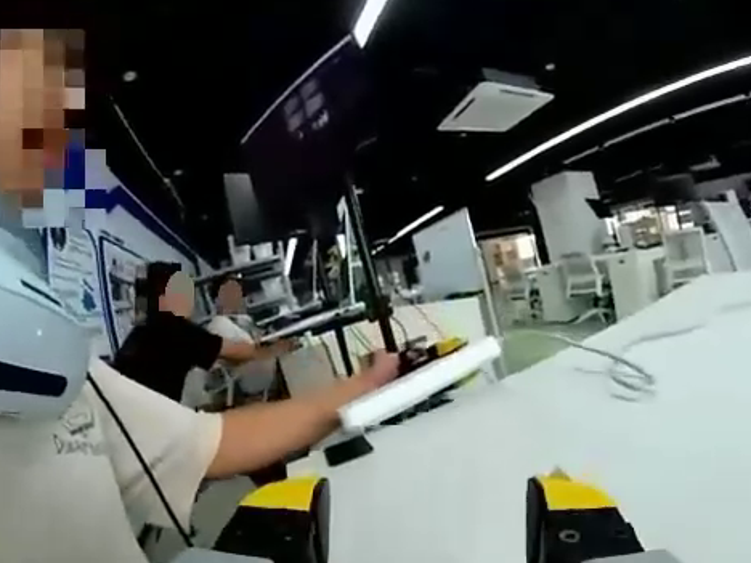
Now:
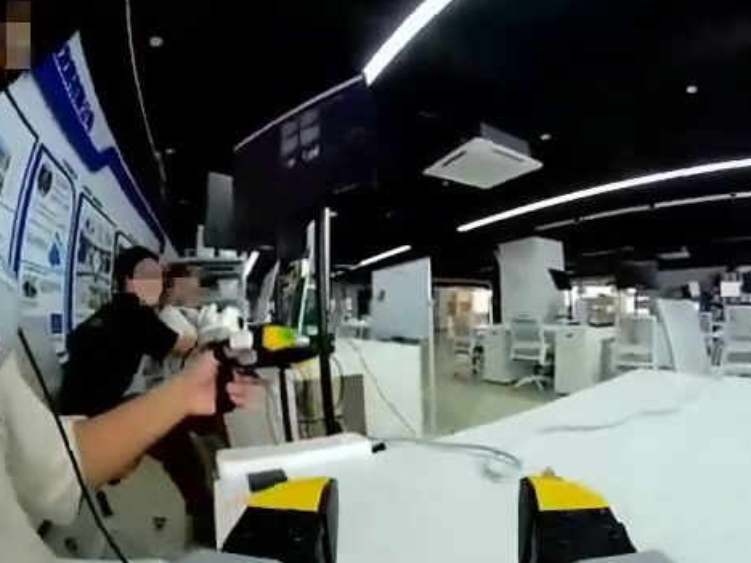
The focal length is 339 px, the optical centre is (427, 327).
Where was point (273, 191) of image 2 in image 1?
[292, 169]
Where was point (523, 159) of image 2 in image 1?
[534, 94]
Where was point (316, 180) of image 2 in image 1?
[333, 143]
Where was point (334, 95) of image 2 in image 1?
[330, 59]
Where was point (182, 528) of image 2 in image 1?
hidden
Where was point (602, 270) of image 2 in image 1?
[637, 193]
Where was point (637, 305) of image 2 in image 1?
[680, 220]
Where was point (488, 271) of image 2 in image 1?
[526, 215]
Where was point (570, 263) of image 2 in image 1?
[605, 191]
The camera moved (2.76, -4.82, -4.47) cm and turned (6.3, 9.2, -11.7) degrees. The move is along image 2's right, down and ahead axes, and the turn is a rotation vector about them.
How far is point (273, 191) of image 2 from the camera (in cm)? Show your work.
Match in image 1: (292, 169)
Lens distortion: too large to triangulate
Depth by eye ≈ 92.3 cm
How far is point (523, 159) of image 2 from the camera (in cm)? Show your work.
Match in image 1: (534, 94)
Lens distortion: too large to triangulate
Depth by eye ≈ 311.1 cm
